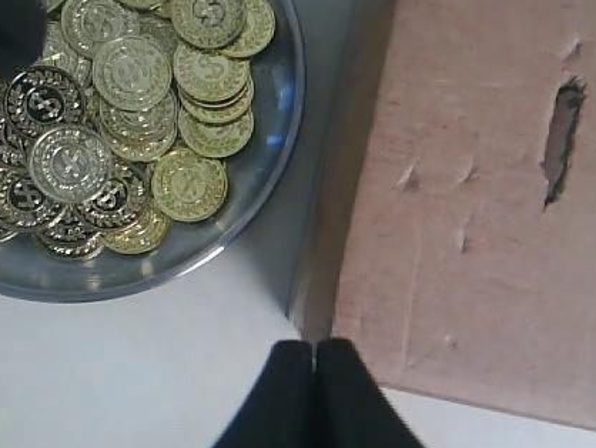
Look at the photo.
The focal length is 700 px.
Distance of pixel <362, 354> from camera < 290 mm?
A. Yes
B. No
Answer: A.
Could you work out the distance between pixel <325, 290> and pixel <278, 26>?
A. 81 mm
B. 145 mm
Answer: B.
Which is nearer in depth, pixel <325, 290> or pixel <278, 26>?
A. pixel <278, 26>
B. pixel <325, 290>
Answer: B.
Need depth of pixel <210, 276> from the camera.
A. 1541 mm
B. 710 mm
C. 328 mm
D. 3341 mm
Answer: C.
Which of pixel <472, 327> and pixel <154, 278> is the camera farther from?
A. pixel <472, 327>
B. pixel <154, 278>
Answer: B.
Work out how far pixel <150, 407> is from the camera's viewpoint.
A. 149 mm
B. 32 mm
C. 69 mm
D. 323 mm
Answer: D.
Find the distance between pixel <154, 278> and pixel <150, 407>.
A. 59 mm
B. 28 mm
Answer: A.
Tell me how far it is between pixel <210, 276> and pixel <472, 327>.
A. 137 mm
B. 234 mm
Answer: A.
